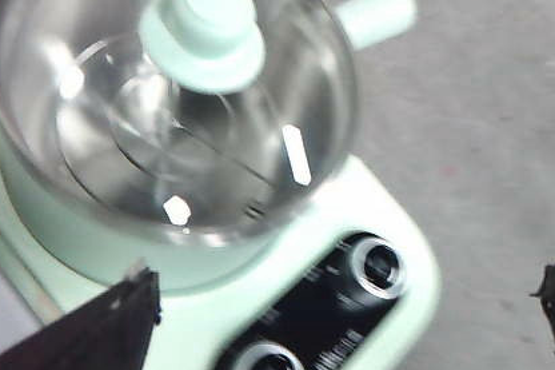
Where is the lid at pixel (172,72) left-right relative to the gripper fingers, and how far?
left: 7.1 centimetres
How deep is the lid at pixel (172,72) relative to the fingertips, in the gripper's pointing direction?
roughly 12.5 centimetres
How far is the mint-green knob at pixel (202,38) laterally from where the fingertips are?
left: 5.9 centimetres
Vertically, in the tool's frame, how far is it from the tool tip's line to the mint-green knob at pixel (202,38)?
up: 2.6 centimetres
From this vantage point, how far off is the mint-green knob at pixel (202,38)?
roughly 23.2 centimetres
